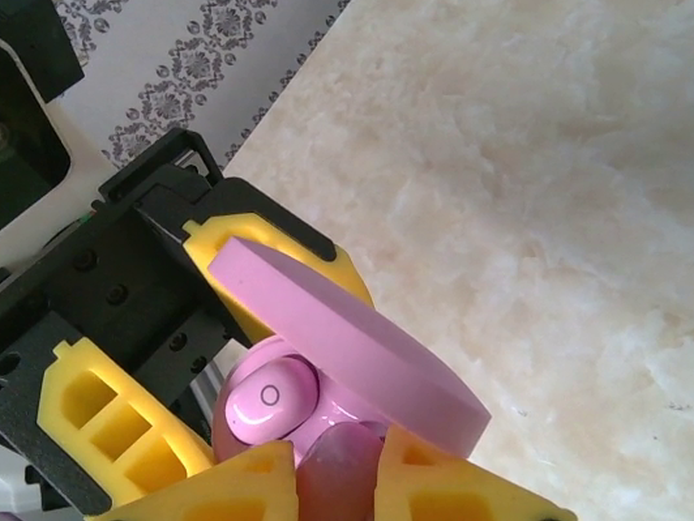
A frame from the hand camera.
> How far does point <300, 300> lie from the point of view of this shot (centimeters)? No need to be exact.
8 cm
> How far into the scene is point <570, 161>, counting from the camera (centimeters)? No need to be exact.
37 cm
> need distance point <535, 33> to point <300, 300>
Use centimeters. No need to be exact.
43 cm
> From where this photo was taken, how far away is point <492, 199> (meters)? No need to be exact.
0.39 m
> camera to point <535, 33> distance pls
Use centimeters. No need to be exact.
43 cm
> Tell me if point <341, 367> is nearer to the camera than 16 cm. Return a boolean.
true
